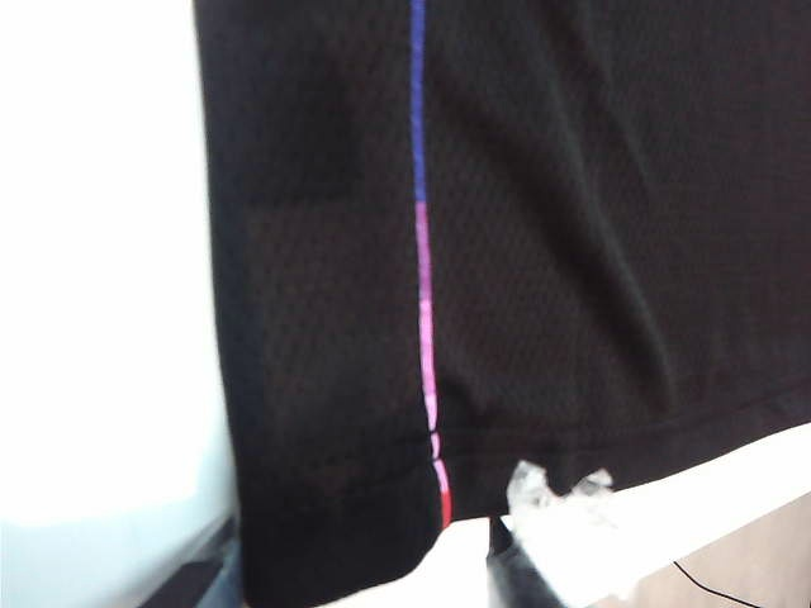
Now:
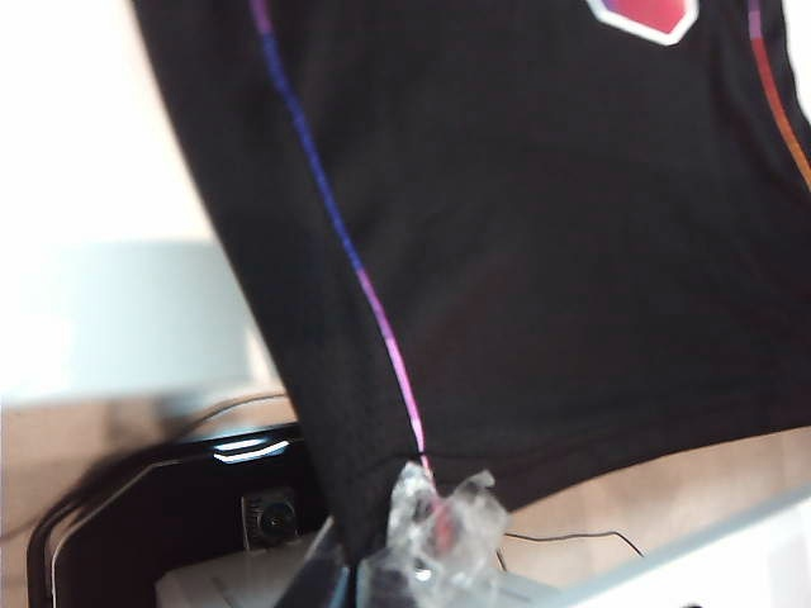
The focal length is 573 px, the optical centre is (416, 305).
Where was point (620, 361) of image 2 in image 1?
out of view
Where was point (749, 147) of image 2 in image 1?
out of view
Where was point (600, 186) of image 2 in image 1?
out of view
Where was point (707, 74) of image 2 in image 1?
out of view
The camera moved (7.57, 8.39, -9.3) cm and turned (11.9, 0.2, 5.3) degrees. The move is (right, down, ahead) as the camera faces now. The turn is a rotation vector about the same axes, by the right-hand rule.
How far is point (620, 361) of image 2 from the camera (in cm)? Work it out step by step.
In image 1: out of view, so can't triangulate
Depth by eye ≈ 29.8 cm
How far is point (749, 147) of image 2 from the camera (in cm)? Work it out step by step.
In image 1: out of view, so can't triangulate
Depth by eye ≈ 38.0 cm
